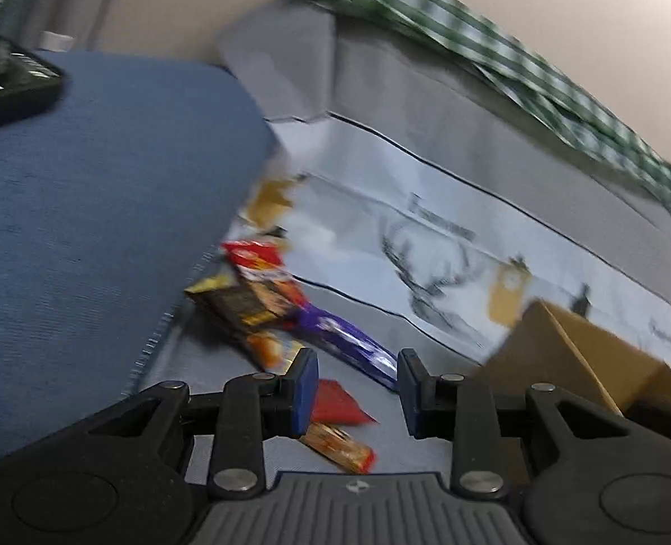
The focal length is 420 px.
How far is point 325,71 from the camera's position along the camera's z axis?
52.3 centimetres

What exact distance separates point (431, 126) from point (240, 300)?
0.430 meters

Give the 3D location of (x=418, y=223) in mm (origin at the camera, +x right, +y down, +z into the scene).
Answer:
(124, -73, 616)

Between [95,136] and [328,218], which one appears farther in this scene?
[328,218]

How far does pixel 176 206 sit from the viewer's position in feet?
0.670

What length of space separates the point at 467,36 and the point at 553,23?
0.286 metres

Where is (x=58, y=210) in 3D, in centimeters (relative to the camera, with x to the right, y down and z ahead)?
(-9.1, -1.9, 11.3)

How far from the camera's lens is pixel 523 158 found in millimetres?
619

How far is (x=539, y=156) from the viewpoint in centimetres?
62.1

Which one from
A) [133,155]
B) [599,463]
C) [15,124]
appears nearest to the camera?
[599,463]

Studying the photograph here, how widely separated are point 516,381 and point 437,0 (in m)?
0.571

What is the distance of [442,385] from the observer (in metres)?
0.106

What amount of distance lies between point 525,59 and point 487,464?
0.715 metres

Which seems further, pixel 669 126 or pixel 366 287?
pixel 669 126

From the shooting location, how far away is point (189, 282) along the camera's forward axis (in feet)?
1.011

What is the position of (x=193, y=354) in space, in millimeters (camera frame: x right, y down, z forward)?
(-107, 62, 298)

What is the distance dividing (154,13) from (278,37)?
40.0cm

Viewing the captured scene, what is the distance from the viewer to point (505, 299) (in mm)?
640

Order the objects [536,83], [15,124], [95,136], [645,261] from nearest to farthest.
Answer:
[15,124], [95,136], [536,83], [645,261]

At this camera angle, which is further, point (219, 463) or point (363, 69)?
point (363, 69)

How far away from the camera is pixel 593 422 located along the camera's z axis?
0.246 feet

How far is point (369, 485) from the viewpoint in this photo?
6.1 centimetres

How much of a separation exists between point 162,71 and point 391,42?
38.8 centimetres
